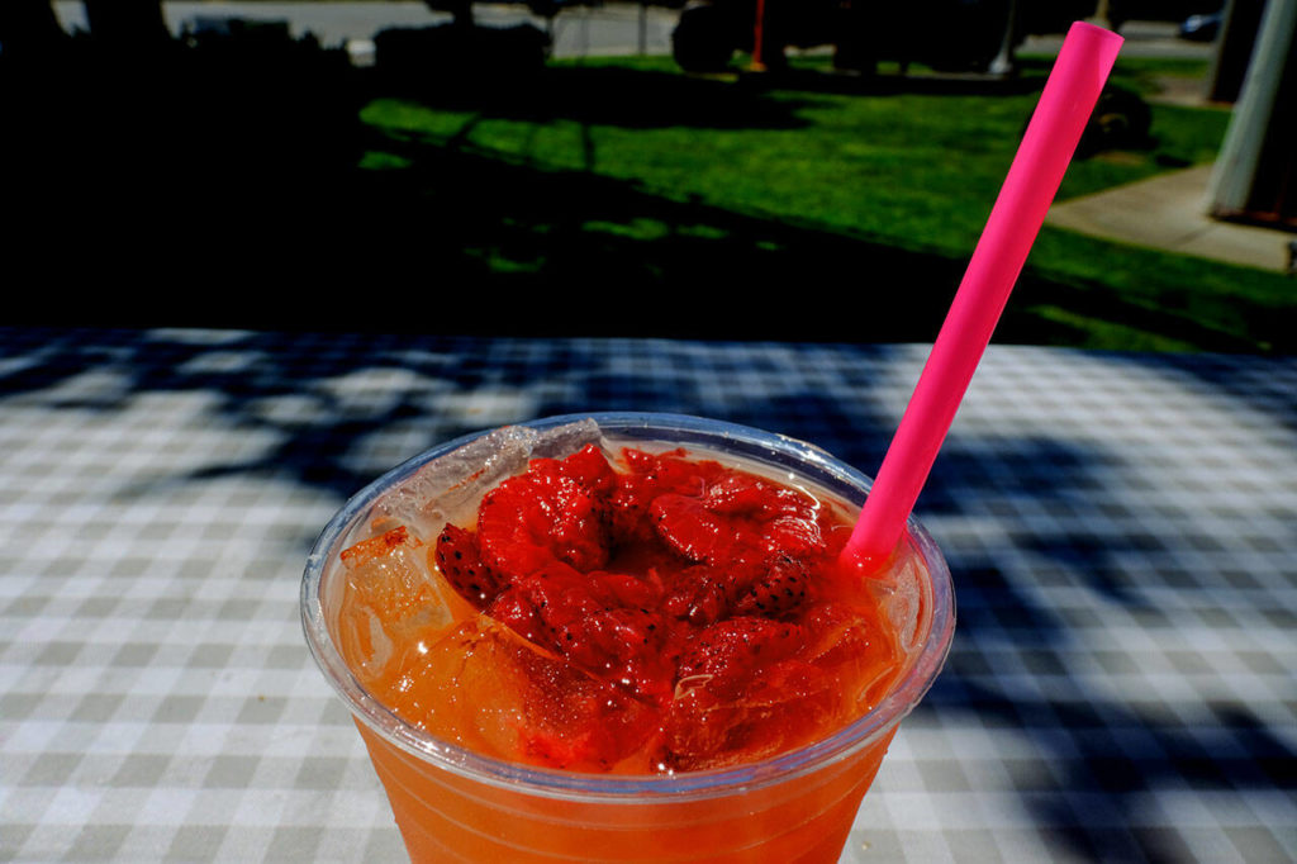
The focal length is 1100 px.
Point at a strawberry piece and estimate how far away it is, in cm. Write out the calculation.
Location: (547, 517)
Opposite edges: (481, 552), (612, 480)
Span in the image = √((612 - 481)² + (552 - 480)²) = 149 px
Actual span ≈ 2.7 cm
Distance = focal length · actual span / span in the image = 1100 · 2.7 / 149 = 19.9 cm
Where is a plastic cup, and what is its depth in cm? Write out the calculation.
Location: (633, 808)
Opposite edges: (364, 736), (929, 684)
Span in the image = √((929 - 364)² + (736 - 684)²) = 567 px
Actual span ≈ 8.6 cm
Distance = focal length · actual span / span in the image = 1100 · 8.6 / 567 = 16.7 cm
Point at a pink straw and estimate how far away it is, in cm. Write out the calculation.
Location: (987, 285)
Opposite edges: (863, 561), (1100, 29)
Span in the image = √((1100 - 863)² + (561 - 29)²) = 582 px
Actual span ≈ 8.9 cm
Distance = focal length · actual span / span in the image = 1100 · 8.9 / 582 = 16.8 cm
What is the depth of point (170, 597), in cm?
27.2
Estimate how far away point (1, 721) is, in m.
0.233
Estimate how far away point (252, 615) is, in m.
0.268
